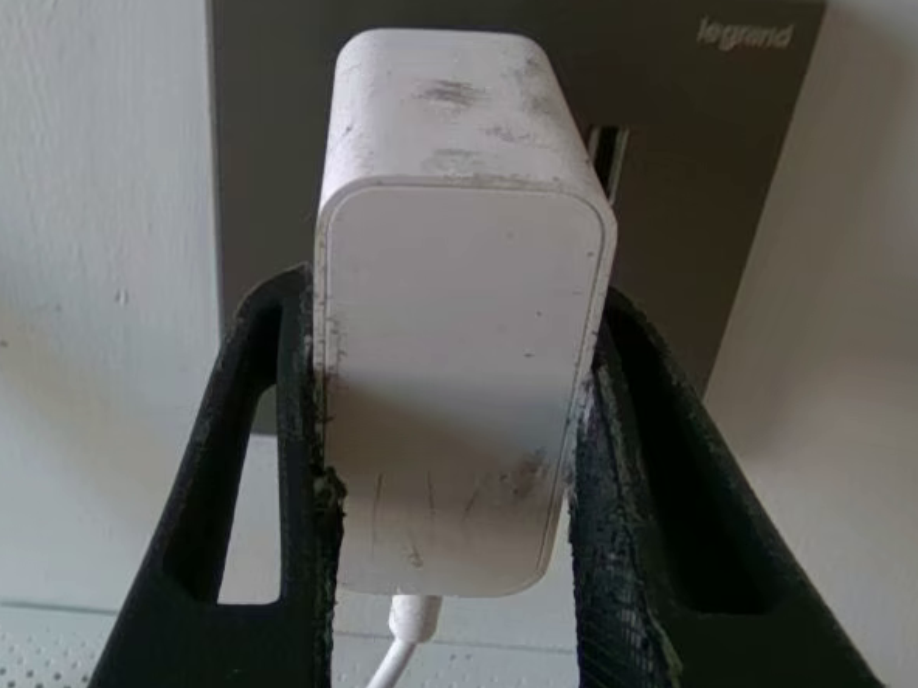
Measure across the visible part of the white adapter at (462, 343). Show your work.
Physical size ≈ 2.9 cm
Endpoints: (313, 332), (593, 353)
Apparent size = √((593 − 313)² + (353 − 332)²) = 281 px
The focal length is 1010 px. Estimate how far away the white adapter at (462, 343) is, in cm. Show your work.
Depth = focal length × physical size ÷ apparent size = 1010 × 2.9 ÷ 281 = 10.4 cm
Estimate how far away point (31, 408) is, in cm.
19.3
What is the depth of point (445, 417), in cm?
11.1
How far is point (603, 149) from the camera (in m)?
0.15
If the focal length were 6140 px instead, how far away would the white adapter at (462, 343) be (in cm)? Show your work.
Depth = focal length × physical size ÷ apparent size = 6140 × 2.9 ÷ 281 = 63.4 cm
